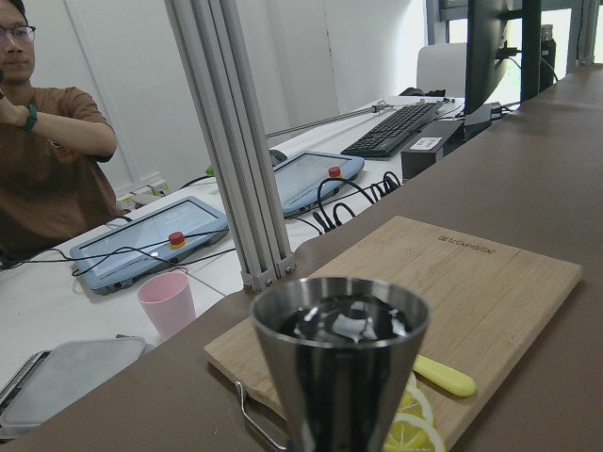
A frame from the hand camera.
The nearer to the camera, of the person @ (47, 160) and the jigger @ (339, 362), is the jigger.
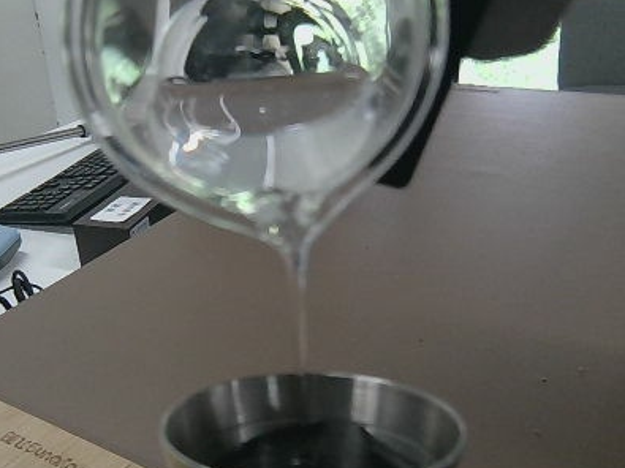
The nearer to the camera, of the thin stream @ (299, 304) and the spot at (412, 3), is the spot at (412, 3).
